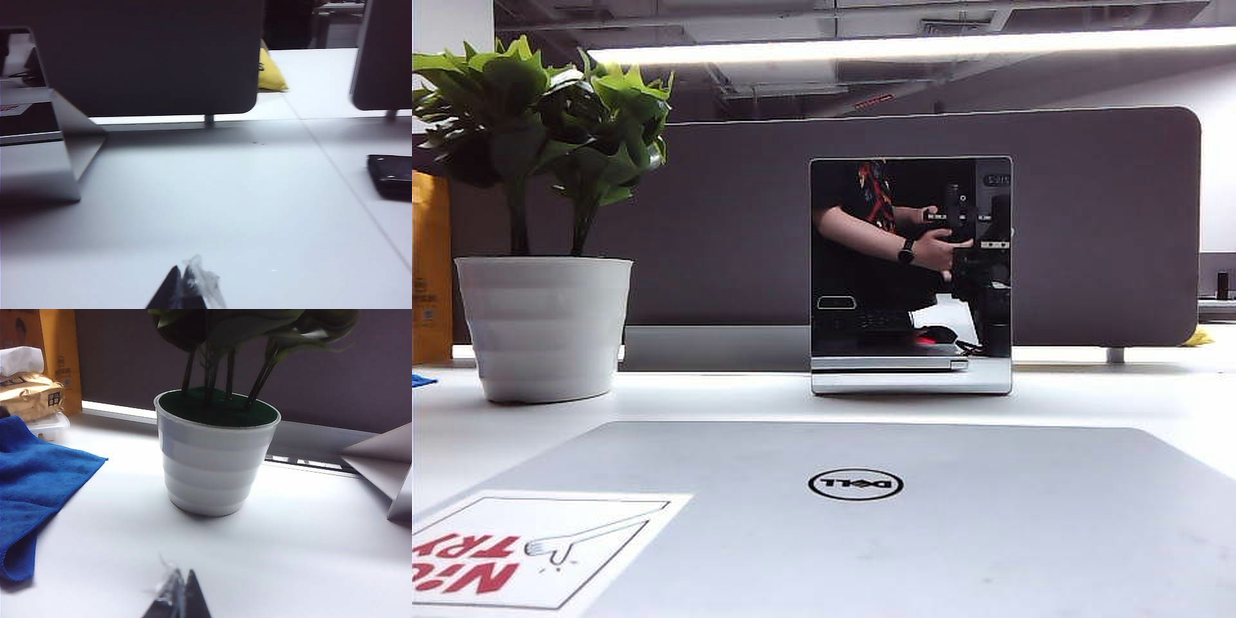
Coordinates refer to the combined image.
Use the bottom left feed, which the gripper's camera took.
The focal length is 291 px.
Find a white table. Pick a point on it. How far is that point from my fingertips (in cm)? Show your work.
Where the fingertips would meet: pixel (183, 581), depth ≈ 9.5 cm
White table: pixel (309, 553), depth ≈ 34.7 cm
Ahead = object depth - fingertip depth = 34.7 - 9.5 = 25.2 cm
Right of the fingertips ≈ 12.5 cm
Down from the fingertips ≈ 6.8 cm
Straight-line distance = √(ahead² + right² + down²) = √(25.2² + 12.5² + 6.8²) = 28.9 cm
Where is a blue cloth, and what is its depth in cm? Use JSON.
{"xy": [35, 489], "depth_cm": 38.9}
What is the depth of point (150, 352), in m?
0.630
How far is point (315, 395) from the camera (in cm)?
62.6
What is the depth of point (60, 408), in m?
0.554
